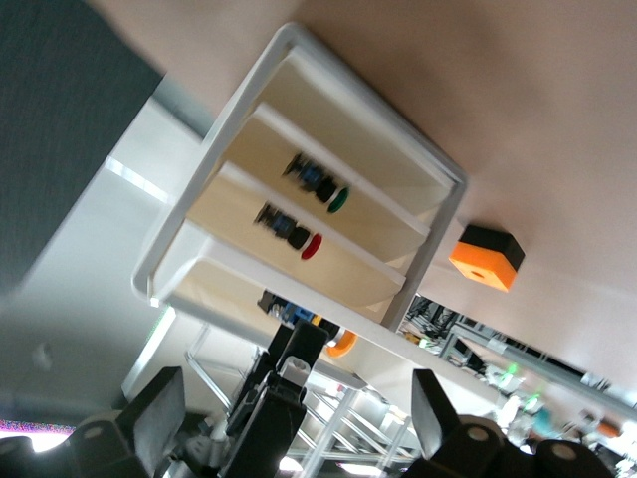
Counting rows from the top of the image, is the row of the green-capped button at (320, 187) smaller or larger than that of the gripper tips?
smaller

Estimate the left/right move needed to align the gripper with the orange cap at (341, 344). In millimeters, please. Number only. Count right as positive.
+26

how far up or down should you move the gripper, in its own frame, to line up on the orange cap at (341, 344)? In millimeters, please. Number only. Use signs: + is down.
+32

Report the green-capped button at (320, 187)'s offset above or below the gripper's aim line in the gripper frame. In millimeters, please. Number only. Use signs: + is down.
-102

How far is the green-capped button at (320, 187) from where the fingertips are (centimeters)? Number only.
32.3

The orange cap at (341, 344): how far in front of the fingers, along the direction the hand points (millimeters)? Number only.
146

